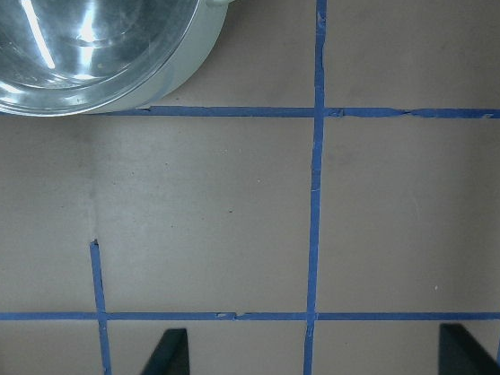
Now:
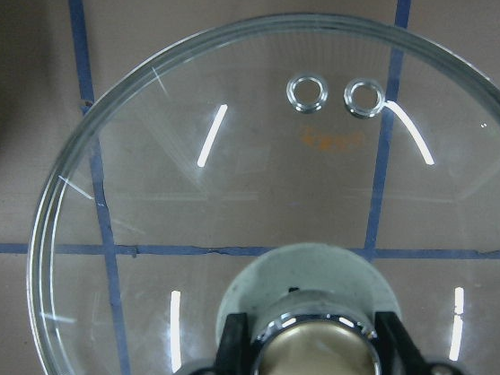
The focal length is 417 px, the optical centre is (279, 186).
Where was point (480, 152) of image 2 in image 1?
out of view
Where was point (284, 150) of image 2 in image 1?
[480, 8]
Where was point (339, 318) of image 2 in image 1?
out of view
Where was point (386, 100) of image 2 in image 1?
out of view
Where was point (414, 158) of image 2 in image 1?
out of view
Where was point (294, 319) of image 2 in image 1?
out of view
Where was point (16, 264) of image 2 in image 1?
[237, 127]
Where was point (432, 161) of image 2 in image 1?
out of view
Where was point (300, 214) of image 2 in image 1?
[488, 72]
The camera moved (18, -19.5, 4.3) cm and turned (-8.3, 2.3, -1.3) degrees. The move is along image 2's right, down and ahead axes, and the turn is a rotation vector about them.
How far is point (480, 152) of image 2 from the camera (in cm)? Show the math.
Same point in image 1: out of view, so can't triangulate
Estimated depth ≈ 33.1 cm
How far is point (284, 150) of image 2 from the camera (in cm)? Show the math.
Same point in image 1: (480, 8)
Lens distortion: small
Without the rotation = (480, 8) rotated by (8.3, -2.3, 1.3) degrees = (479, -59)
Disparity in y = -59 - 150 = -209 px
Pixels from centre = -59 - 186 = -245 px
Depth = (focal length × move down - pixels from centre × move ahead) / disparity = (417 × (-19.5) - (-245) × 4.3) / (-209) = (-8131.5 - (-1053.5)) / (-209) = -7078 / (-209) = 33.9 cm
